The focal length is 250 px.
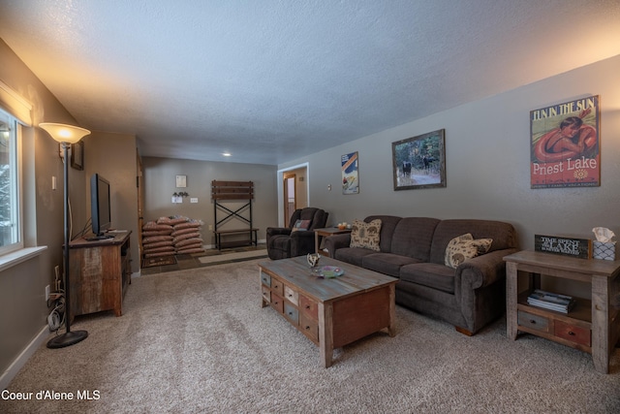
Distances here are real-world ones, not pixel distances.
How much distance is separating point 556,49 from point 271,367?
3.08 meters

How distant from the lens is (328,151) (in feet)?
17.2

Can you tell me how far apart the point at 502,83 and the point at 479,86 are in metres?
0.19

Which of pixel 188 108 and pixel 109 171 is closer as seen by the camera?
pixel 188 108

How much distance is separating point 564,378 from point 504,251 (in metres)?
1.05

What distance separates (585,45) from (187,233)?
6374mm

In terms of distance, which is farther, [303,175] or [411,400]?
[303,175]

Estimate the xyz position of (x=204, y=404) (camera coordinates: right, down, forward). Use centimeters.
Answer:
(-59, 112, 143)

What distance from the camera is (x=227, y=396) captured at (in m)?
1.50

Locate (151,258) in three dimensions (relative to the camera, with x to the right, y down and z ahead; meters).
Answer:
(-3.30, 1.07, 5.29)

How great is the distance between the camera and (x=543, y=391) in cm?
150

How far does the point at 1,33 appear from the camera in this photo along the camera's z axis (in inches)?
63.2

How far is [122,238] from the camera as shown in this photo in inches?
112

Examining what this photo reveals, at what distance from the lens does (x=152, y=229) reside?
5.37 meters

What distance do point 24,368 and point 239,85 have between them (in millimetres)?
2700

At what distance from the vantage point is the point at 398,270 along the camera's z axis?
105 inches

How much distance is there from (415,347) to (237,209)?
227 inches

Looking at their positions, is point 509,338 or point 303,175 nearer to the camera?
point 509,338

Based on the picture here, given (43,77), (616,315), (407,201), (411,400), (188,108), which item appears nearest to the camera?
(411,400)

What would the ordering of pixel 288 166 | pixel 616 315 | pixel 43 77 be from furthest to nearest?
1. pixel 288 166
2. pixel 43 77
3. pixel 616 315

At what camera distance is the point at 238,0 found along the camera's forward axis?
1385 millimetres

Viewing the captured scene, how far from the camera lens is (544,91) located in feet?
7.77

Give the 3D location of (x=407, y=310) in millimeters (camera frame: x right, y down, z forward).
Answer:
(1013, 1078, 2641)
